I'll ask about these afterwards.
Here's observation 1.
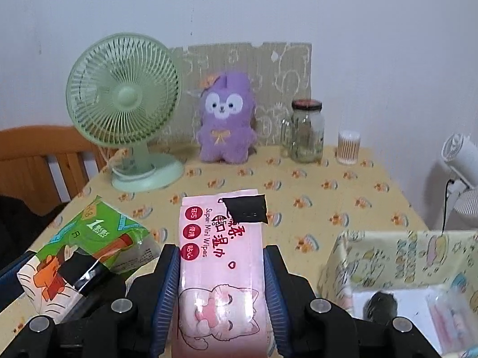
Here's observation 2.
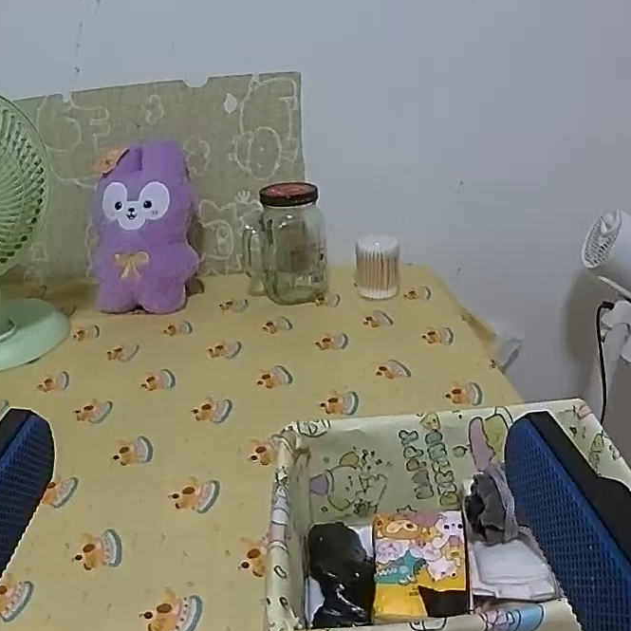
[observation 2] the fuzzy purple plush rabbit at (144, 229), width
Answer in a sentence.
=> I'd put it at 12.9 cm.
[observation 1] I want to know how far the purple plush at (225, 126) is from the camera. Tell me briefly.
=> Depth: 63.7 cm.
